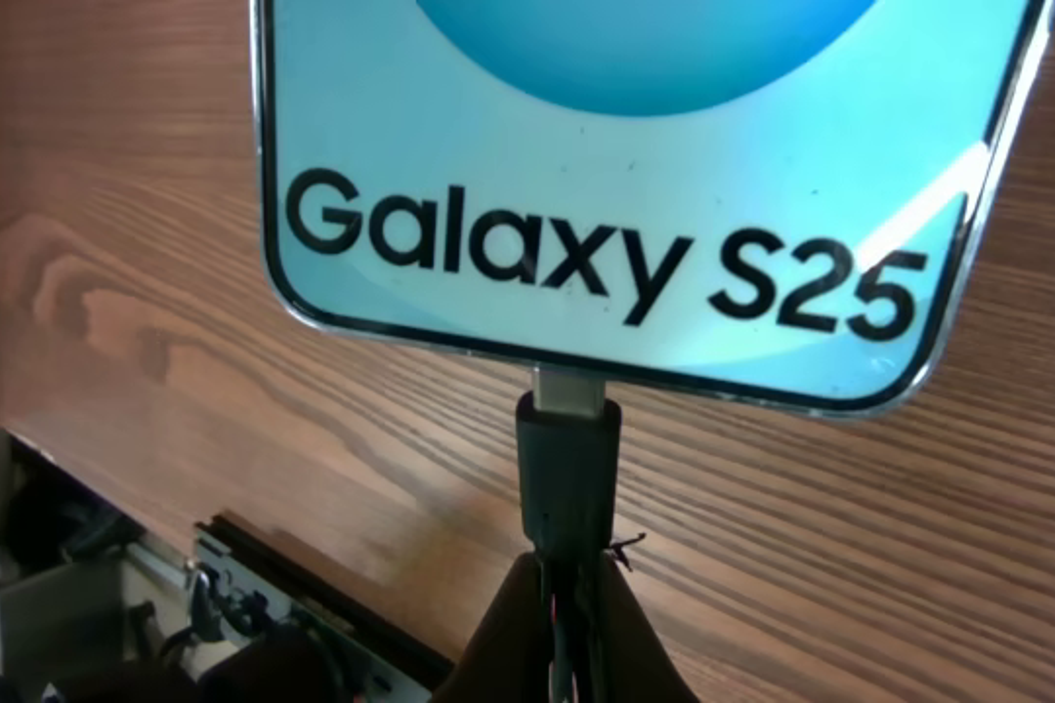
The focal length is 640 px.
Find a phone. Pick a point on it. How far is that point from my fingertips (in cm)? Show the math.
Where the fingertips would meet: pixel (564, 582), depth ~ 9.5 cm
Phone: pixel (643, 192), depth ~ 6.0 cm
Forward = object depth - fingertip depth = 6.0 - 9.5 = -3.5 cm
Right of the fingertips ~ 0.8 cm
Down from the fingertips ~ -5.0 cm
Total distance = sqrt(forward**2 + right**2 + down**2) = sqrt((-3.5)**2 + 0.8**2 + (-5.0)**2) = 6.2 cm
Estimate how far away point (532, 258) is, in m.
0.06
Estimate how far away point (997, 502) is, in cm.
21.5
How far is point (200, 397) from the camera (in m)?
0.46
